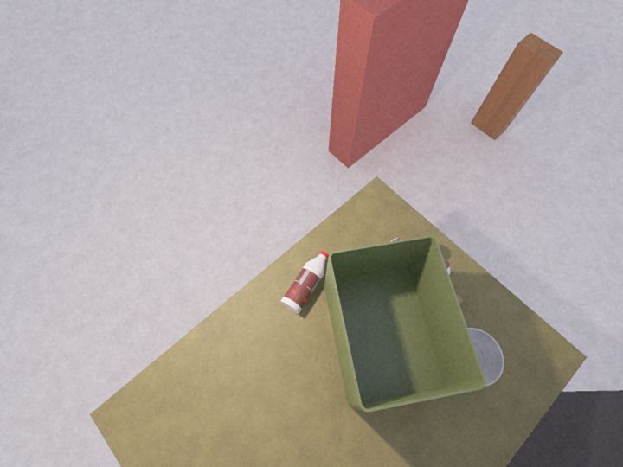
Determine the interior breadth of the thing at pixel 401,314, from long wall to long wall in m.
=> around 0.27 m
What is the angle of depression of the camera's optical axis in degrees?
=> around 66°
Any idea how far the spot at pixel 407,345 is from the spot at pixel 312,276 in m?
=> around 0.34 m
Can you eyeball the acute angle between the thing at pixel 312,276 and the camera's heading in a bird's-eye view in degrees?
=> around 31°
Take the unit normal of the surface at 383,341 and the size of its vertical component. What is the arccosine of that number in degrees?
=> around 0°
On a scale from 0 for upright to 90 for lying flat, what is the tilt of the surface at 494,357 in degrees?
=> around 29°
